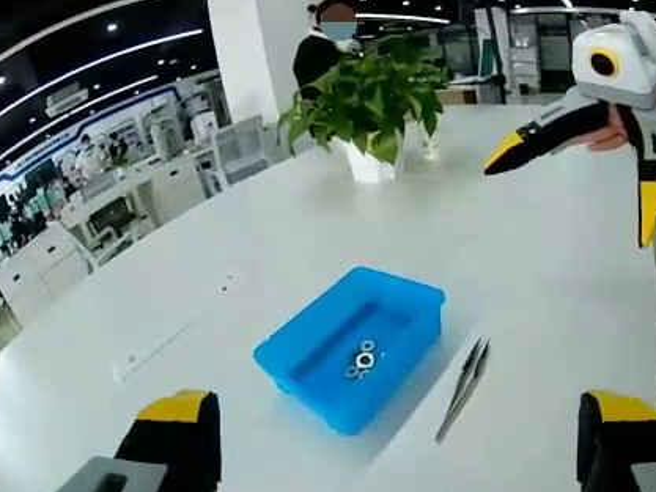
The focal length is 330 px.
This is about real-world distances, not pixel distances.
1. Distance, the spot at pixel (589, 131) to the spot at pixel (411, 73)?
48.3 cm
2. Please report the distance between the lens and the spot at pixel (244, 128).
250.0 cm
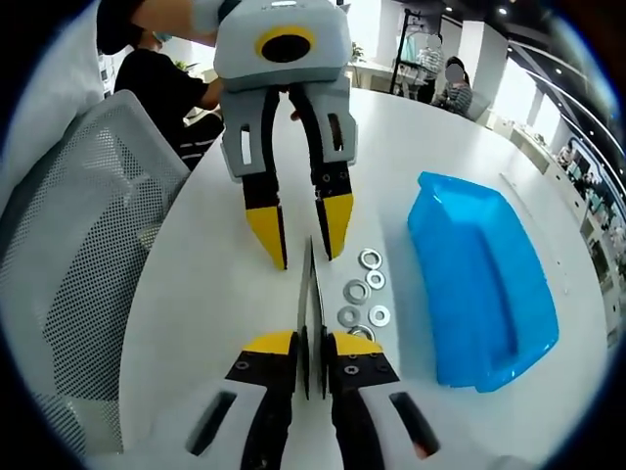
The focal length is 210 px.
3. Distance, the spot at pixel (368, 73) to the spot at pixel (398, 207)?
216.4 cm
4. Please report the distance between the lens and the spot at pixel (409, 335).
12.2 cm
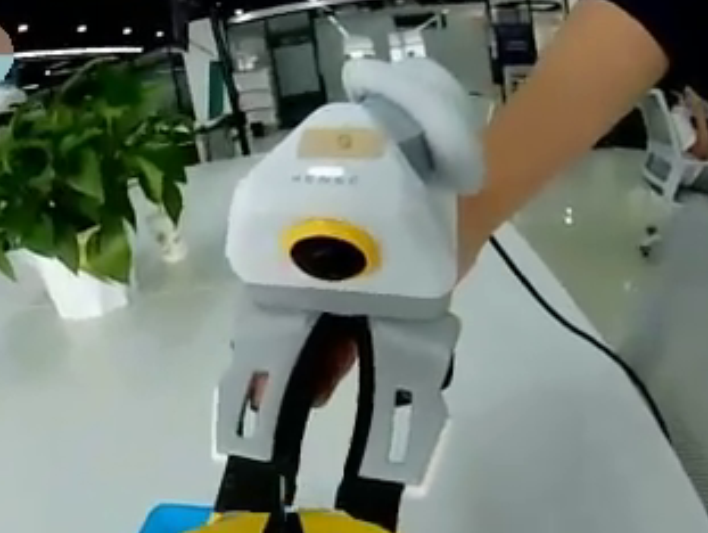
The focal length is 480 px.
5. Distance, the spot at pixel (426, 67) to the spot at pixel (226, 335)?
43.4 cm
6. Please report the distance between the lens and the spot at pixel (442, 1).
532.5 cm
